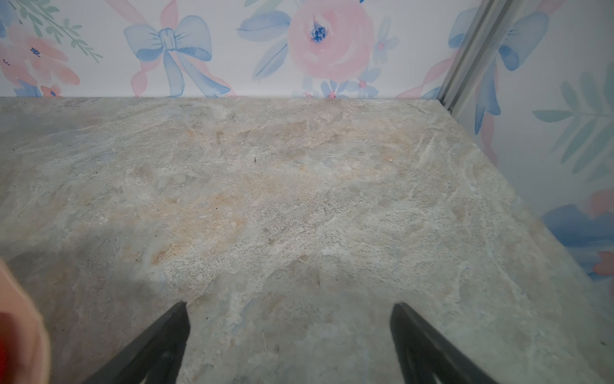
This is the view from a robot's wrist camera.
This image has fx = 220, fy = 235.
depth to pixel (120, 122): 0.340 m
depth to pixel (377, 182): 0.257 m
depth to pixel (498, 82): 0.330 m
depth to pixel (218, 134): 0.320 m
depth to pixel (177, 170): 0.271 m
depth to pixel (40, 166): 0.277 m
